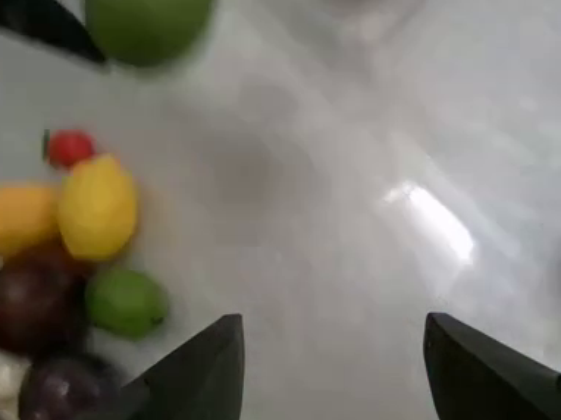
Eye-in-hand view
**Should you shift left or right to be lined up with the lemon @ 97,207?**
left

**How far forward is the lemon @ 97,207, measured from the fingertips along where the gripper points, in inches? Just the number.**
7.8

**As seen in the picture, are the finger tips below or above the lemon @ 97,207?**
below

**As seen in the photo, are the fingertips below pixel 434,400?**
no

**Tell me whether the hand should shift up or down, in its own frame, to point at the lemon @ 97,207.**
down

